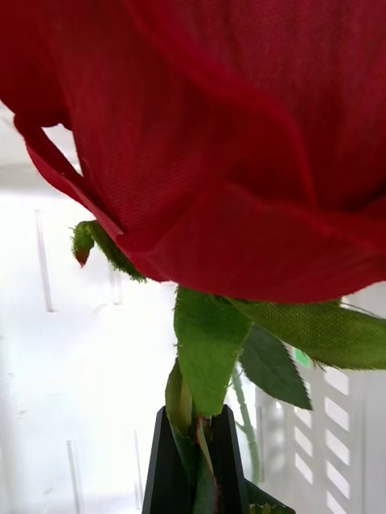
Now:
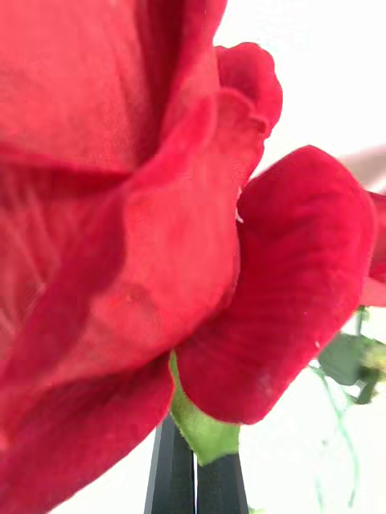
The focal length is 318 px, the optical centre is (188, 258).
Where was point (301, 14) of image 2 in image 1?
out of view
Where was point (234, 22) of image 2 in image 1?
out of view
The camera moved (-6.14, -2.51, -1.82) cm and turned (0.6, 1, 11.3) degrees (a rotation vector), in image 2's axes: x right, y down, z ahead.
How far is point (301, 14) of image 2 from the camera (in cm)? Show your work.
In image 1: out of view, so can't triangulate
Depth by eye: about 25.9 cm
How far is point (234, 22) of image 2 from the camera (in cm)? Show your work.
In image 1: out of view, so can't triangulate
Depth by eye: about 24.8 cm
